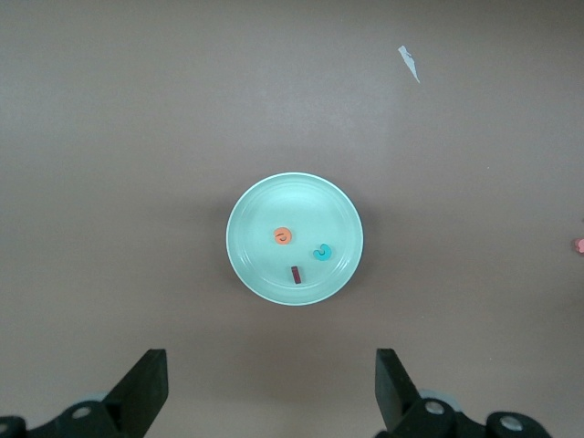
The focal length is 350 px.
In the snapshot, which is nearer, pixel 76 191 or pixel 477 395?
pixel 76 191

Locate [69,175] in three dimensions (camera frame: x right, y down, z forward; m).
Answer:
(-0.338, -0.071, 0.527)

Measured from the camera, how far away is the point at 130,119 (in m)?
0.508

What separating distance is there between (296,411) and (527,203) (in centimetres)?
49.0

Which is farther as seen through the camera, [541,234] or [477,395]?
[477,395]

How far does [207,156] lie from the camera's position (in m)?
0.515

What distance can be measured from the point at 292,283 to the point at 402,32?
0.386m

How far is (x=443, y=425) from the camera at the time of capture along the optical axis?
96 millimetres

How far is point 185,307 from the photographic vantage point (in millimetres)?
563

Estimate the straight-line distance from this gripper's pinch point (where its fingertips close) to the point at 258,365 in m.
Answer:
0.451

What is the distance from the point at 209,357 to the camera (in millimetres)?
578

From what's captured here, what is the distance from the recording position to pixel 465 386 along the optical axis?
22.62 inches

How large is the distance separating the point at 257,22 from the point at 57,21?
0.278m

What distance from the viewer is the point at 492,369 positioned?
1.861 feet

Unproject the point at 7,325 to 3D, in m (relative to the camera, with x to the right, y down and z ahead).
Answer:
(-0.473, 0.169, 0.578)

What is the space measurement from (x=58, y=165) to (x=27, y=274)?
0.612 feet

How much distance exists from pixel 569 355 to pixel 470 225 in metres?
0.274

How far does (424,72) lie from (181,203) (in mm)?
394

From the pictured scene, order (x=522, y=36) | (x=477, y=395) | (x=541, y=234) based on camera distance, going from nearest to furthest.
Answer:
(x=522, y=36) < (x=541, y=234) < (x=477, y=395)

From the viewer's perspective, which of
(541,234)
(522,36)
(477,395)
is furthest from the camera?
(477,395)

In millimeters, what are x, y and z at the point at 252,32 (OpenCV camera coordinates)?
(-58, -261, 481)

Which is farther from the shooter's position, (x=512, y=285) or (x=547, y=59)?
(x=512, y=285)

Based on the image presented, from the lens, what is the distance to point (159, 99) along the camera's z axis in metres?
0.502

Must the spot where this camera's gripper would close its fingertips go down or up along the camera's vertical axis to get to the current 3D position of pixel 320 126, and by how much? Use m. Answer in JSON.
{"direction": "up", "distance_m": 0.199}

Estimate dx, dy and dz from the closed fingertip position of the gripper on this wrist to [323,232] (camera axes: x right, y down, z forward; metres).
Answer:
(0.053, -0.049, 0.363)

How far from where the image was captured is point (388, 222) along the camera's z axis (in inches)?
20.71

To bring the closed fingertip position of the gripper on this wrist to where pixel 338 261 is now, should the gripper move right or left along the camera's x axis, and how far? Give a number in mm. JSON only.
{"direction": "right", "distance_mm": 76}
